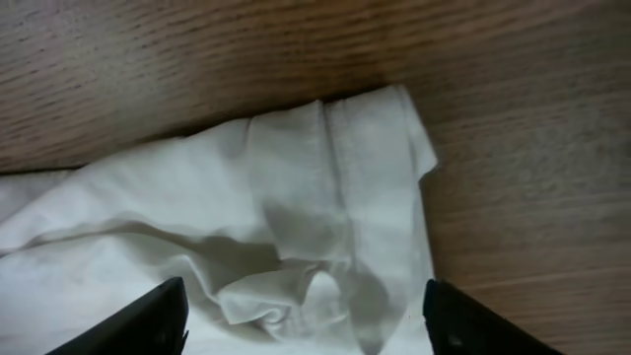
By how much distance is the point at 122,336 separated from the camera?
6.2 centimetres

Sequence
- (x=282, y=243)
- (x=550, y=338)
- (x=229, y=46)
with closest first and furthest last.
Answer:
1. (x=229, y=46)
2. (x=282, y=243)
3. (x=550, y=338)

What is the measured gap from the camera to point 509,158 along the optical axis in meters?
0.131

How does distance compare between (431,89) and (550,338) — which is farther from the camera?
(550,338)

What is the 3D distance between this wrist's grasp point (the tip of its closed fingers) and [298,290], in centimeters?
5.5

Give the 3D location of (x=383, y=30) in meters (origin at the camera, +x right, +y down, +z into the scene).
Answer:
(0.025, -0.052, 0.112)

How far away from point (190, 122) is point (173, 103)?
0.034 ft

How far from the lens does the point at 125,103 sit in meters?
0.133

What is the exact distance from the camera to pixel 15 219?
15.8 cm

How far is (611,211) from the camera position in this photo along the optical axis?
0.456 feet

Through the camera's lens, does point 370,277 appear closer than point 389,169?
No

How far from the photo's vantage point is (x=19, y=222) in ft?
0.519

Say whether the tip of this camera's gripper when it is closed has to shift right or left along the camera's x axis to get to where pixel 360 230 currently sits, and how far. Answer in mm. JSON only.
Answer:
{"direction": "right", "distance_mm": 21}

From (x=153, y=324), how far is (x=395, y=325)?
0.120 m

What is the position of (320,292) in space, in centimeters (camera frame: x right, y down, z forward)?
(0.4, 5.3, 14.7)

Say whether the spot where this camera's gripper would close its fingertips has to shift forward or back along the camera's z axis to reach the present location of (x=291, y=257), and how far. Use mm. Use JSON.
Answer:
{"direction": "forward", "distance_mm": 50}

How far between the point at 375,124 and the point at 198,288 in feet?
0.375

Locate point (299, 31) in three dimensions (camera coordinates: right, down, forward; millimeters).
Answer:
(-5, -52, 114)

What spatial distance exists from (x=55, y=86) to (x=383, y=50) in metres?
0.133

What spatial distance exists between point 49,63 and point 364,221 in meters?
0.142

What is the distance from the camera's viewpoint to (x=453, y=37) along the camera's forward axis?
0.111m

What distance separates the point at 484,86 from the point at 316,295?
0.112 m

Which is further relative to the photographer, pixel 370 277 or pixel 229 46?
pixel 370 277

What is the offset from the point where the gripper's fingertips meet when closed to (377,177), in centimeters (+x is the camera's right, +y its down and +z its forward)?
(2.6, -3.4, 3.1)

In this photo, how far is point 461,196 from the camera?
0.464ft

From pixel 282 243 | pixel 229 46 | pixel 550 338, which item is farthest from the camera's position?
pixel 550 338

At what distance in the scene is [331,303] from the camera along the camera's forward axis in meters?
0.149
